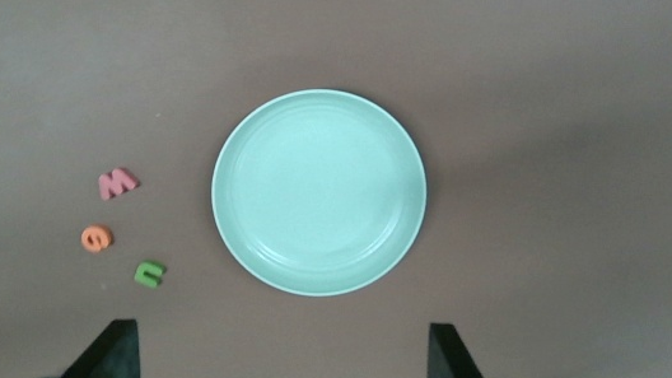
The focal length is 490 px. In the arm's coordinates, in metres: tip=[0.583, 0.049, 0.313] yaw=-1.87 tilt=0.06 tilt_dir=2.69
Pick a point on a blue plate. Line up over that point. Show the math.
Blue plate: pixel (321, 185)
Going straight down, the gripper lands at: (308, 160)
Error right in the image ≈ 0.012 m
Error up in the image ≈ -0.025 m
Image right, in the arm's axes = (cos(yaw), sin(yaw)) = (cos(-1.87), sin(-1.87)) = (-0.295, -0.956)
Image up, in the arm's axes = (-sin(yaw), cos(yaw)) = (0.956, -0.295)
Move = error right × image right + error up × image up = 0.012 × (-0.295, -0.956) + (-0.025) × (0.956, -0.295) = (-0.027, -0.004) m
Goal = tip + move = (0.583, 0.049) + (-0.027, -0.004) = (0.556, 0.045) m
Length of the move = √((-0.027)² + (-0.004)²) = 0.027 m
Lined up already (within 0.02 m)? 0.027 ≥ 0.02, so no
